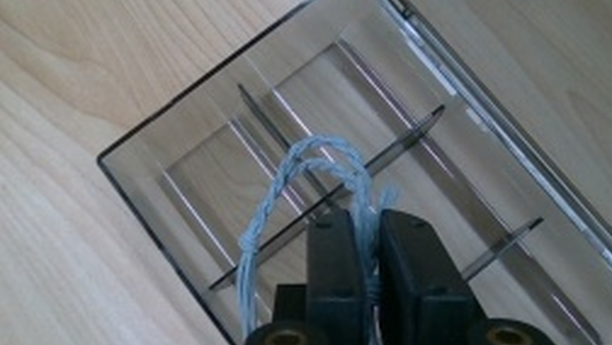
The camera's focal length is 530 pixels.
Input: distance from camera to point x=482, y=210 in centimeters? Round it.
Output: 23 cm
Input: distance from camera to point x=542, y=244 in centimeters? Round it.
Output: 22 cm
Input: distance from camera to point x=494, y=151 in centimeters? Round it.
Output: 23 cm
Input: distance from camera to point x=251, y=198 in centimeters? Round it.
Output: 24 cm
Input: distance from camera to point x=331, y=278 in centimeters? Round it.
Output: 8 cm
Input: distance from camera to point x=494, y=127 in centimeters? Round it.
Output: 23 cm
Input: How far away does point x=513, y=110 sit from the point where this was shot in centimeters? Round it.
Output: 24 cm
